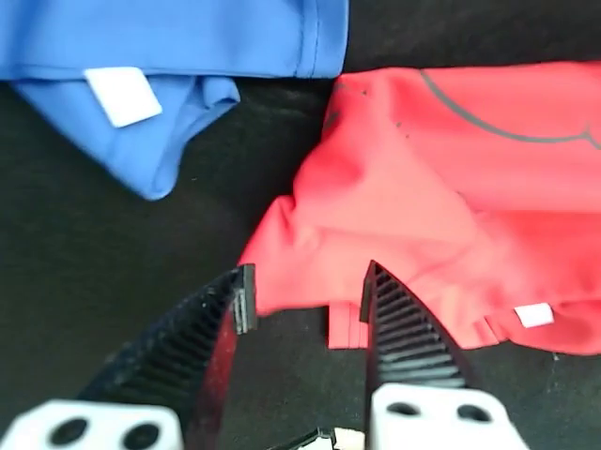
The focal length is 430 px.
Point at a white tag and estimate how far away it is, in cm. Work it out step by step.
Position in the image: (537, 314)
Endpoints: (520, 317), (552, 312)
Apparent size = √((552 - 520)² + (317 - 312)²) = 32 px
Actual size ≈ 1.6 cm
Depth = focal length × actual size / apparent size = 430 × 1.6 / 32 = 21.5 cm
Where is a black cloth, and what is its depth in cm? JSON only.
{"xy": [97, 260], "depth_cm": 19.5}
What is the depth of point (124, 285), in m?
0.201
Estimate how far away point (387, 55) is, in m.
0.162
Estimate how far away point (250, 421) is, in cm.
24.3
